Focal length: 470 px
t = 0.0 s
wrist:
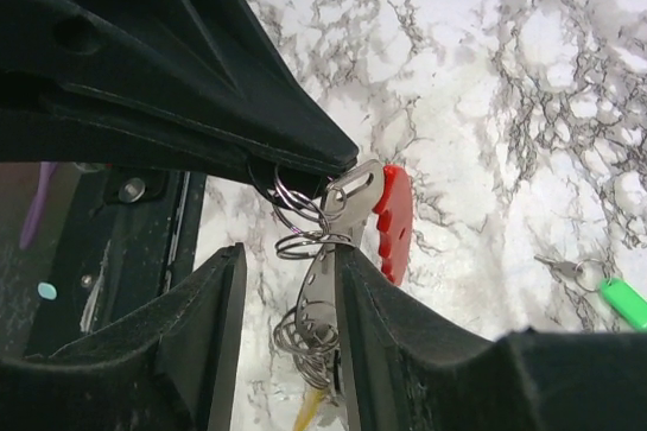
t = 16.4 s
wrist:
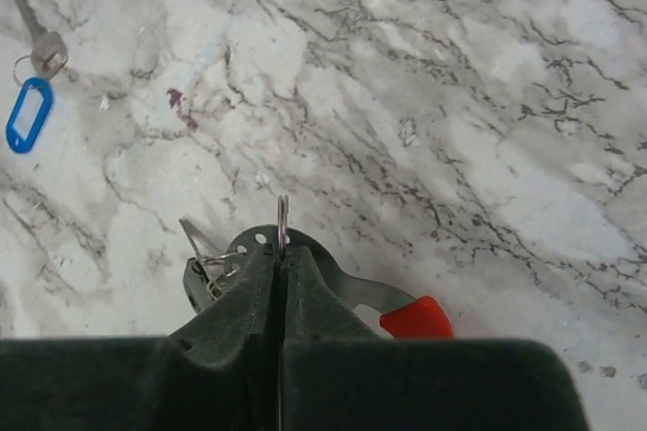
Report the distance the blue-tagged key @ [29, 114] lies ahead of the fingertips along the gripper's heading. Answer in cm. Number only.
12.6
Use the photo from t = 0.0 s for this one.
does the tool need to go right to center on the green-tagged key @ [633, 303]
Yes
